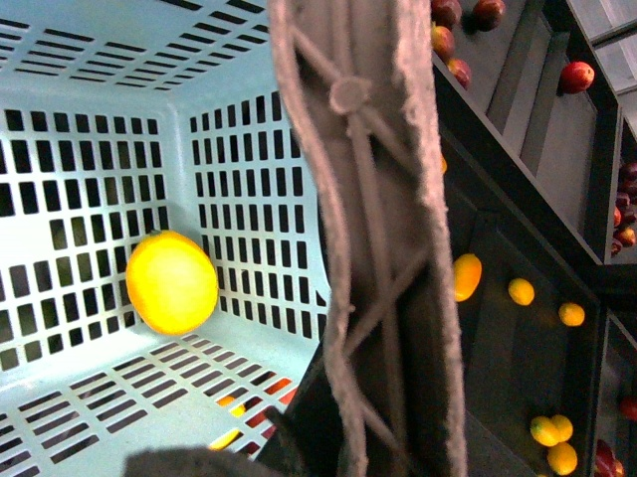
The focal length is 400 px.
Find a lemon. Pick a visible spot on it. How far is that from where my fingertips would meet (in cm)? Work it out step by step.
Where the fingertips would meet: at (358, 315), depth ≈ 10.2 cm
Lemon: at (171, 281), depth ≈ 28.8 cm
Ahead = object depth - fingertip depth = 28.8 - 10.2 = 18.6 cm
Right of the fingertips ≈ -11.7 cm
Down from the fingertips ≈ 0.9 cm
Distance = sqrt(ahead^2 + right^2 + down^2) = sqrt(18.6^2 + (-11.7)^2 + 0.9^2) = 22.0 cm
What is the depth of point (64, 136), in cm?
27.2
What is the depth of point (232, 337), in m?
0.329
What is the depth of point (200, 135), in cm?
31.3
